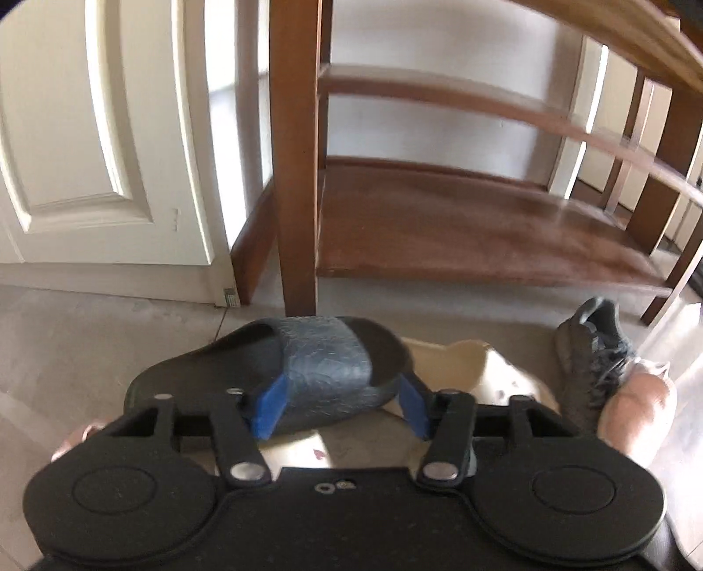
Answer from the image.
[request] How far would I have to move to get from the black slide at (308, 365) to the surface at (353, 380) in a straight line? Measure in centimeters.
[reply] About 3.8 centimeters.
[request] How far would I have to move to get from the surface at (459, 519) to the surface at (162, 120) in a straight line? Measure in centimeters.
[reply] About 30.8 centimeters.
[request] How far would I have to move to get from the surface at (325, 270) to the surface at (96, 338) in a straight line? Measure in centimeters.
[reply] About 35.5 centimeters.
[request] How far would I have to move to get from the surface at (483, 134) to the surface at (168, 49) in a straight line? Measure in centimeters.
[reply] About 52.0 centimeters.
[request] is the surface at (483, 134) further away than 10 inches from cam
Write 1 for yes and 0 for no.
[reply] 1
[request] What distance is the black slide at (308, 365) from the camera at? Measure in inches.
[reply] Close to 9.0 inches.
